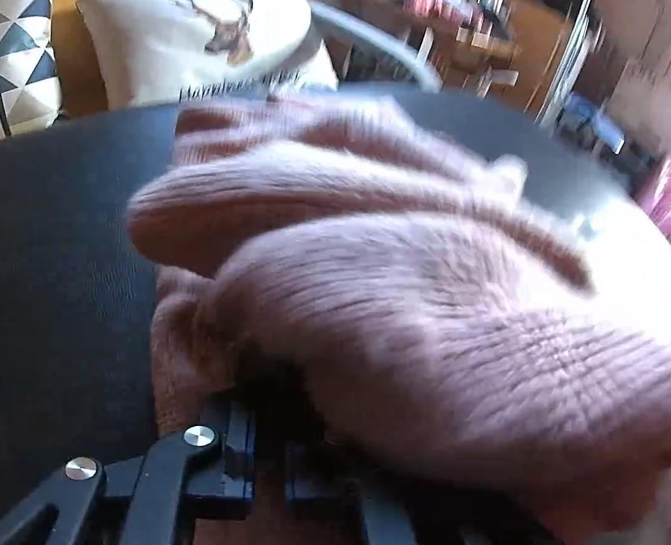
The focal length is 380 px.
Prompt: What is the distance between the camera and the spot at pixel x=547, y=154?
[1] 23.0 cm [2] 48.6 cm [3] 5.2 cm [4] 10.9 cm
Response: 2

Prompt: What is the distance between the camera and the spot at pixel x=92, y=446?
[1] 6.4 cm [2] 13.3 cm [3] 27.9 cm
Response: 2

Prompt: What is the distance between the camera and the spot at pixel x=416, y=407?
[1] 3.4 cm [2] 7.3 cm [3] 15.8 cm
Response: 2

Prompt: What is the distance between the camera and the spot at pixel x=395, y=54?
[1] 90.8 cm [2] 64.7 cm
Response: 2

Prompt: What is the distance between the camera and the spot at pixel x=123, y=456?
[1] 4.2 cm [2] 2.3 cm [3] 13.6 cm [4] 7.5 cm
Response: 3

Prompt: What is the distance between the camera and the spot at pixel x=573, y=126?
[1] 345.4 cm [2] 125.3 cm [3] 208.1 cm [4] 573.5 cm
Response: 2

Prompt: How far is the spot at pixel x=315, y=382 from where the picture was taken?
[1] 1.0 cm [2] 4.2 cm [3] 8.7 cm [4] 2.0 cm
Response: 3

